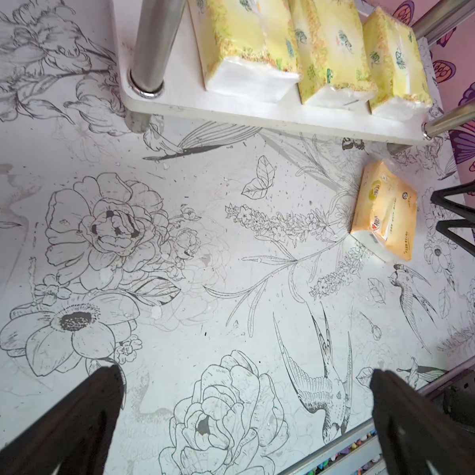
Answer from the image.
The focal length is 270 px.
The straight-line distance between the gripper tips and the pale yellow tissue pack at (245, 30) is 24.7cm.
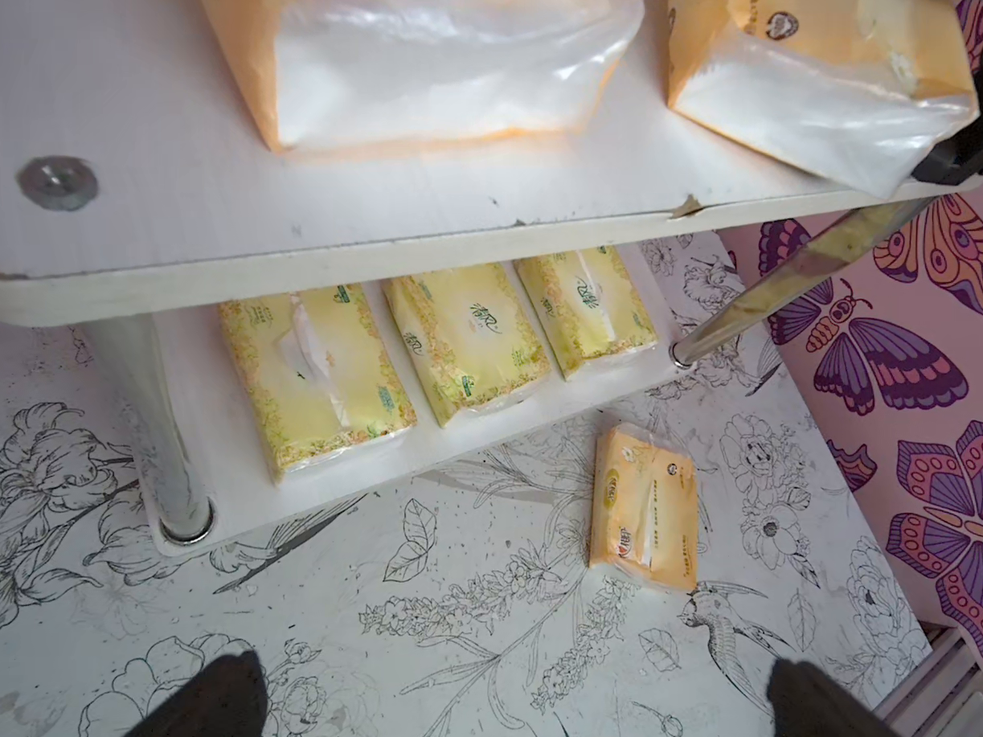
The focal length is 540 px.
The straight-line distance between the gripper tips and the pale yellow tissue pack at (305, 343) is 30.5cm.
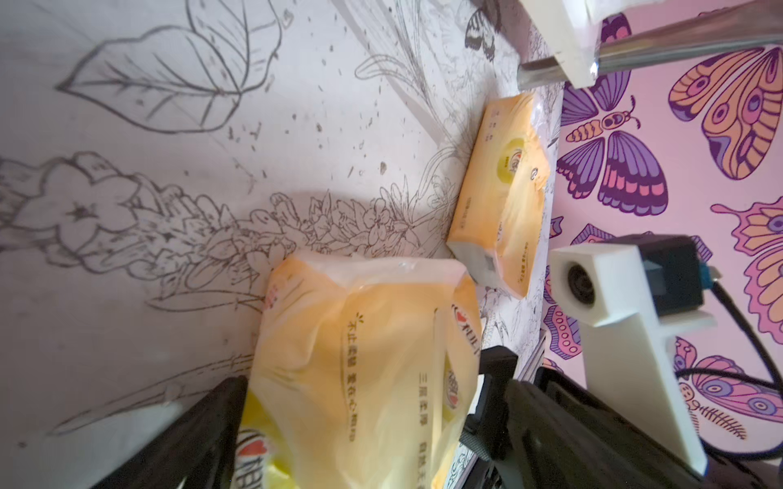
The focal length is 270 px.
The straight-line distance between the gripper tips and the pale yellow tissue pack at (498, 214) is 13.4cm.
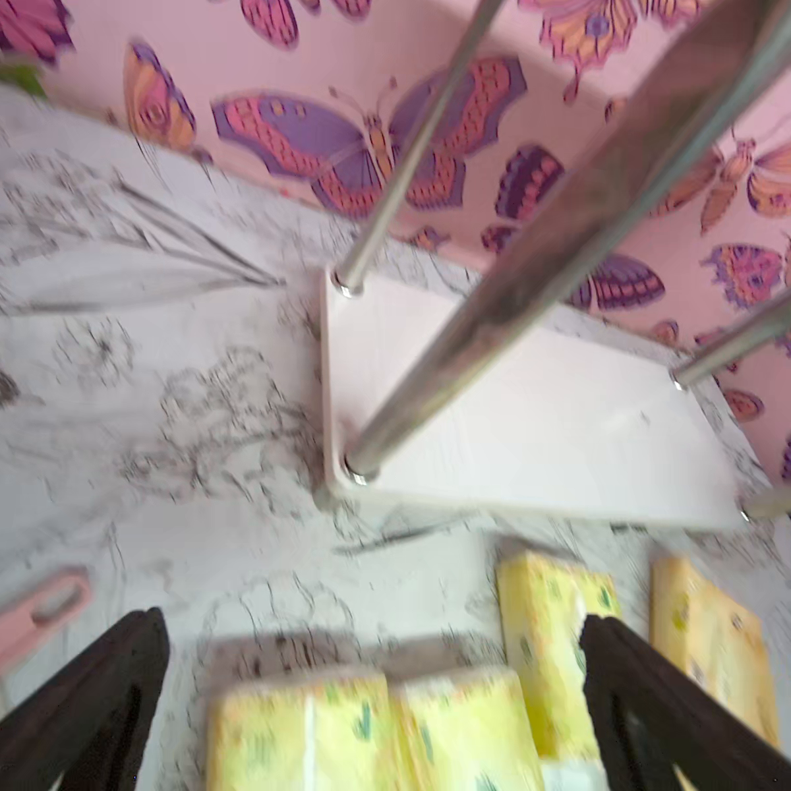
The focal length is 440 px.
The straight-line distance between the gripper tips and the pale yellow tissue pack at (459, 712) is 23.6cm.
